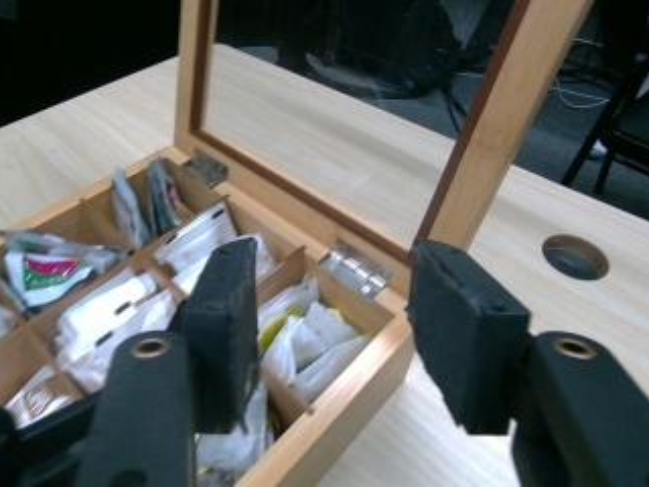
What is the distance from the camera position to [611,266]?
14.30 inches

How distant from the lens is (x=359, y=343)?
0.24 m

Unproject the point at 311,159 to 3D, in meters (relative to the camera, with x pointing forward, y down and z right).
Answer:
(0.265, -0.051, -0.008)

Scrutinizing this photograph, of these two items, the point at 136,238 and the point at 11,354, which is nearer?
the point at 11,354

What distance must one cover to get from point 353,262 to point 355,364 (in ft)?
0.21

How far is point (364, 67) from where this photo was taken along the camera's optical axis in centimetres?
22.7

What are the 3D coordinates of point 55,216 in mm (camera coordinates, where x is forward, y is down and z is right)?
(274, -18, -175)

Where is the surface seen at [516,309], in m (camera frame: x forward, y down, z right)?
(0.068, 0.010, 0.029)

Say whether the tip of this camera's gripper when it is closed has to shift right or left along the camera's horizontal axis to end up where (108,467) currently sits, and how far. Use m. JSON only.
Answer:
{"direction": "left", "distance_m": 0.026}

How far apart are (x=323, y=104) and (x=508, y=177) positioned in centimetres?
26.1

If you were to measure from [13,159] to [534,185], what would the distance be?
52.3 centimetres

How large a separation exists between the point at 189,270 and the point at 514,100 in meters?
0.20

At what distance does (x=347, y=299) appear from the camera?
254 millimetres

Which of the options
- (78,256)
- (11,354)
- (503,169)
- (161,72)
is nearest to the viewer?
(503,169)

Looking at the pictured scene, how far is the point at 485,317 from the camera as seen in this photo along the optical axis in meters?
0.07

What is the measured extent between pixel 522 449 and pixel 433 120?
0.566 feet

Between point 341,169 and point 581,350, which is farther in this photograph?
point 341,169

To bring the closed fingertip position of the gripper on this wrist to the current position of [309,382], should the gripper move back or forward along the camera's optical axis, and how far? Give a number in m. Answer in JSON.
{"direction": "forward", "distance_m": 0.103}

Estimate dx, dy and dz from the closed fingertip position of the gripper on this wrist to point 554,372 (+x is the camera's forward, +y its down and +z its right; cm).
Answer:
(-5.3, 1.1, 2.9)

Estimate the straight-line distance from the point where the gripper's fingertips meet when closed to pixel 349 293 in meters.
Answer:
0.14

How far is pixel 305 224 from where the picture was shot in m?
0.27

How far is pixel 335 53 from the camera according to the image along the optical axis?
0.23 metres

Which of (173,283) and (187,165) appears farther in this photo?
(187,165)

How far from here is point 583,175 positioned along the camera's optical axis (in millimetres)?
1451

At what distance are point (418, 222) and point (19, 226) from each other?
0.24 metres

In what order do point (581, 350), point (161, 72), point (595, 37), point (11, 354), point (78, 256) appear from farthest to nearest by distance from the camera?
point (595, 37) → point (161, 72) → point (78, 256) → point (11, 354) → point (581, 350)

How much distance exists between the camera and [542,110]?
1738 millimetres
